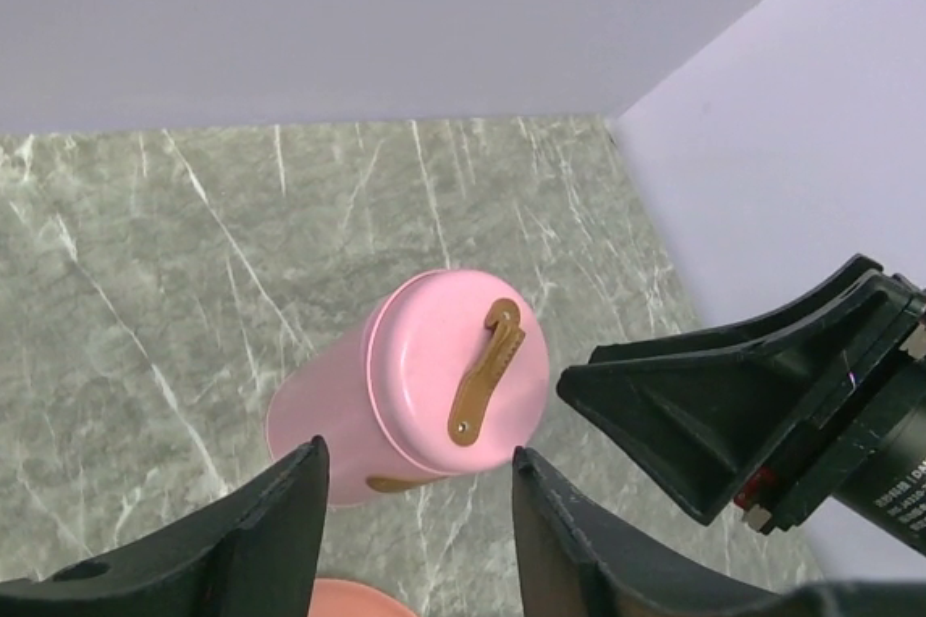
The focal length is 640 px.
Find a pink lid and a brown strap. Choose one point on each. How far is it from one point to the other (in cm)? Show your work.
Pink lid: pixel (430, 335), depth ~ 30.8 cm
Brown strap: pixel (475, 388), depth ~ 31.8 cm
Offset in the image plane ~ 3.4 cm
Depth offset = 31.8 - 30.8 = 1.0 cm
Straight-line distance = sqrt(offset in the image plane**2 + depth offset**2) = sqrt(3.4**2 + 1.0**2) = 3.5 cm
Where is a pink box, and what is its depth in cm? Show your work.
Pixel: (430, 391)
Edge pixels: (356, 326), (473, 471)
Size in pixels = sqrt((473 - 356)**2 + (471 - 326)**2) = 186 px
True size ~ 9.5 cm
Distance = focal length * true size / size in pixels = 640 * 9.5 / 186 = 32.7 cm
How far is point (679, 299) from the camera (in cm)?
78.9
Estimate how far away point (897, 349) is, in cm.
19.4
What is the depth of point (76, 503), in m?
0.350
